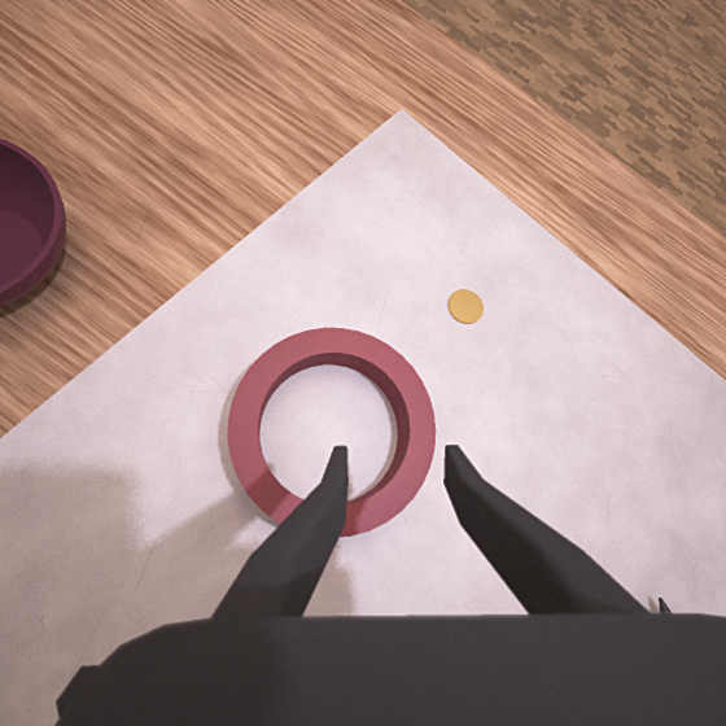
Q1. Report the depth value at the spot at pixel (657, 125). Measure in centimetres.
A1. 174.7 centimetres.

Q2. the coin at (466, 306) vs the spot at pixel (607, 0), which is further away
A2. The spot at pixel (607, 0).

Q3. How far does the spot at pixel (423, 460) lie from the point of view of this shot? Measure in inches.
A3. 8.3 inches.

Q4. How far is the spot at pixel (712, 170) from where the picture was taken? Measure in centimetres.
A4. 173.3 centimetres.

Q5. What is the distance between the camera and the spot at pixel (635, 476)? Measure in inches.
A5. 10.2 inches.

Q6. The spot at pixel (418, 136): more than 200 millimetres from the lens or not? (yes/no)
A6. Yes.

